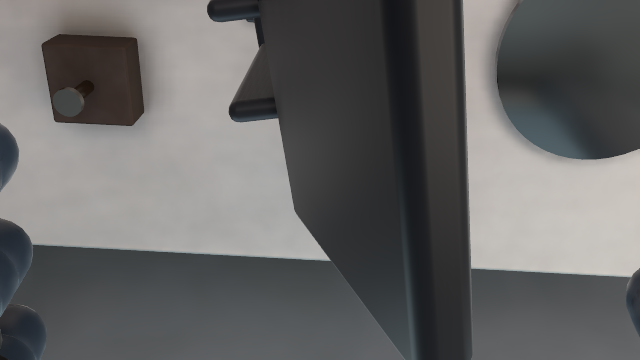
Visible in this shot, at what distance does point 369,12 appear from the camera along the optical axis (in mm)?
225

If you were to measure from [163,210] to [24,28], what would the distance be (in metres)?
0.293

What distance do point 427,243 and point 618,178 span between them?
0.661 m

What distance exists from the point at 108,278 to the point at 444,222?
1357 millimetres

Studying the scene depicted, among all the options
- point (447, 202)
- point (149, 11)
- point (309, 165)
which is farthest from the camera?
point (149, 11)

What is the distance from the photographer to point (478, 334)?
4.374 feet

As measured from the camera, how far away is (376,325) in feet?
4.422

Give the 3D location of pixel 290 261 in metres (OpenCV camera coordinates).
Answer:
(-0.075, 0.208, 1.557)

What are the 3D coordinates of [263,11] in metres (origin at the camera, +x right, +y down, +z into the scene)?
(-0.034, -0.103, 0.372)

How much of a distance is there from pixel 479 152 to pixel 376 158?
22.66 inches

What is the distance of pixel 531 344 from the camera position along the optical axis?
131.0 cm

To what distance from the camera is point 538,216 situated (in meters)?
0.842

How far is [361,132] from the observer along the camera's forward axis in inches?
10.52

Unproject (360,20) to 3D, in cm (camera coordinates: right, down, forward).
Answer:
(1.6, -6.1, 23.5)

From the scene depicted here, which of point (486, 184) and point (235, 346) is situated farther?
point (235, 346)

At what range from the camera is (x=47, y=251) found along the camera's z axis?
5.115 feet

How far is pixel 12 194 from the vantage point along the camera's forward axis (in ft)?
2.832

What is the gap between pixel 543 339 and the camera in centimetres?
132.6

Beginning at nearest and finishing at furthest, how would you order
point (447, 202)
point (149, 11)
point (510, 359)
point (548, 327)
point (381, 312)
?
point (447, 202), point (381, 312), point (149, 11), point (510, 359), point (548, 327)

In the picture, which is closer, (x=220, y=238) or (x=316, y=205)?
(x=316, y=205)

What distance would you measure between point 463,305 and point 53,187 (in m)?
0.730

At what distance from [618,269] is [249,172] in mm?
544
